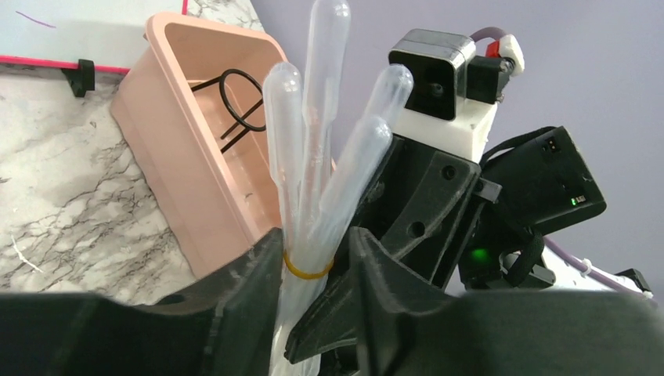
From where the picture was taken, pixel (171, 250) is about 40.0 cm away.
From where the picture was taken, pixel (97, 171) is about 36.1 cm away.
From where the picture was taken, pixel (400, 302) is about 6.9 cm away.
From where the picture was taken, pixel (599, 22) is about 54.1 cm away.
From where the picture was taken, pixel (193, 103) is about 31.1 cm away.
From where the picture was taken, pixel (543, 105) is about 60.5 cm away.
